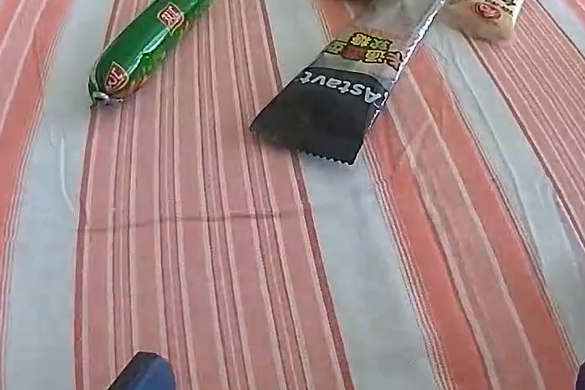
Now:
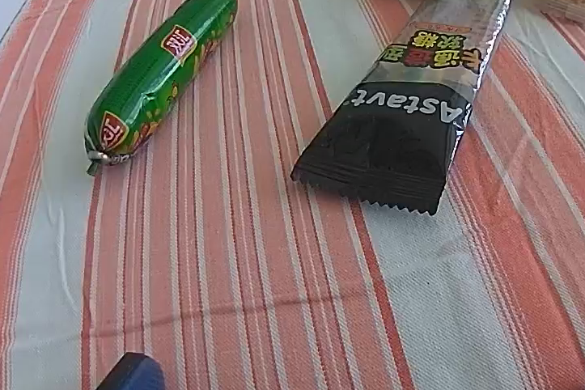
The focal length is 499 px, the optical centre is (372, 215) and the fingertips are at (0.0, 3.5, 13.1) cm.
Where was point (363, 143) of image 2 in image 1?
[305, 111]
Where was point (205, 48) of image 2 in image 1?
[188, 22]
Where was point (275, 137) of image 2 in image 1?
[238, 98]
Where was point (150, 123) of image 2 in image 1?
[143, 76]
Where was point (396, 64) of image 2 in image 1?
[336, 56]
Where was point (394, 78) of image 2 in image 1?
[333, 66]
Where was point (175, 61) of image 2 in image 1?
[165, 30]
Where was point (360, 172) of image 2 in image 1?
[300, 131]
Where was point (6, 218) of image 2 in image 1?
[11, 135]
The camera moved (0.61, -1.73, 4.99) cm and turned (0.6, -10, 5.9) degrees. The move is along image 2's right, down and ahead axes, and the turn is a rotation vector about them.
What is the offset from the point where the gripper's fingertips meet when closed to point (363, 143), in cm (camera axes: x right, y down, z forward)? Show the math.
Match in image 1: (305, 111)
Lens distortion: too large to triangulate
Estimated depth ≈ 14.1 cm
Right of the camera = (x − centre x) × depth / focal length = (363 − 372) × 14.1 / 499 = -0.3 cm
Down from the camera = (y − centre y) × depth / focal length = (143 − 215) × 14.1 / 499 = -2.0 cm
Offset = (right, down, depth) − fingertips = (-0.3, -2.0, 14.1) − (0.0, 3.5, 13.1) = (-0.3, -5.5, 1.0) cm
Is that point where the fingertips would close? no
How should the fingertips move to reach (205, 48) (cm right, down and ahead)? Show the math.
Match in image 1: (188, 22)
Lens distortion: too large to triangulate
Estimated depth ≈ 17.0 cm
Right of the camera ≈ -6.2 cm
Down from the camera ≈ -6.2 cm
Offset = (right, down, depth) − fingertips = (-6.2, -6.2, 17.0) − (0.0, 3.5, 13.1) = (-6.2, -9.7, 3.9) cm
Is that point where the fingertips would close? no
